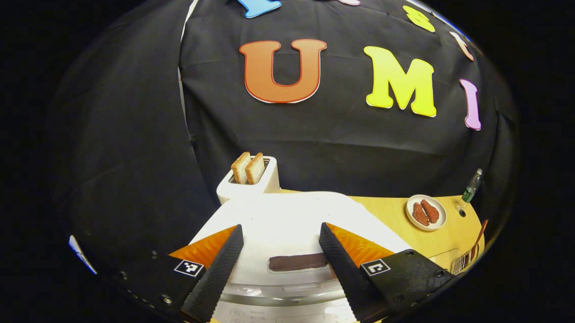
* **camera-to-point at (262, 85) distance:** 48.9 centimetres
* **excess range of the point at (298, 70) relative to the point at (400, 231):** 10.4 centimetres
* **viewer distance to the point at (282, 48):** 41.9 centimetres
